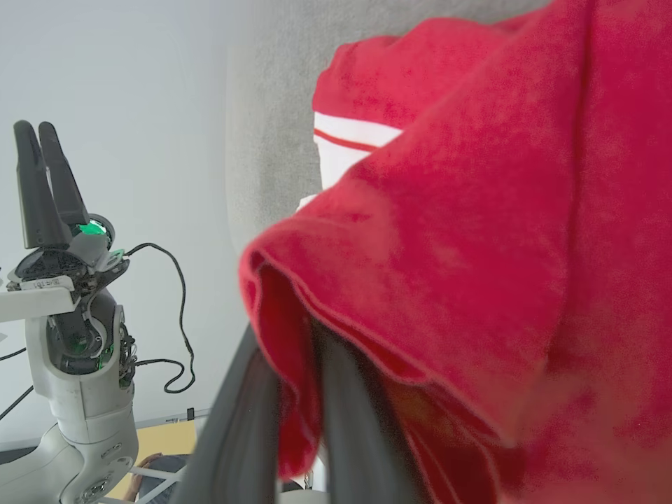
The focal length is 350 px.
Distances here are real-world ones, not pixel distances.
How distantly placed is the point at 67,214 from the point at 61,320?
0.078 m

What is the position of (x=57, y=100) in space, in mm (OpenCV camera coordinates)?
(-470, -257, 518)

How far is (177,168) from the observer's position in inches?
24.49

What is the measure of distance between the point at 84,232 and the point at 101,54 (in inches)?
18.67

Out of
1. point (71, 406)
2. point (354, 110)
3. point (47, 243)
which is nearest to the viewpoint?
point (354, 110)

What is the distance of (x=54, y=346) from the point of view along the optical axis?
23.5 centimetres

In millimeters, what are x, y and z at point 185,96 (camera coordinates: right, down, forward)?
(-267, -279, 582)

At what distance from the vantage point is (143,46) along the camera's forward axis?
1.747 feet

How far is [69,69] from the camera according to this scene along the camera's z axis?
20.09 inches

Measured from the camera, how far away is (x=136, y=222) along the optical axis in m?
0.631

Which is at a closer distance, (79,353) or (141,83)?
(79,353)

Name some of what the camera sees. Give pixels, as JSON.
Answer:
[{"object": "red fabric", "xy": [480, 208]}]

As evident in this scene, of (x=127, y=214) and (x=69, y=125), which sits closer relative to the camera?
(x=69, y=125)

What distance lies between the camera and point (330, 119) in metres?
0.190

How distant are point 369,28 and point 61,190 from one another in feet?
0.773

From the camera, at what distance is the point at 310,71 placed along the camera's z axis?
0.255m

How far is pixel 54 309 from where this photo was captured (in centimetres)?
20.5

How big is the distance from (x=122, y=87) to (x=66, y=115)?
10.7 cm
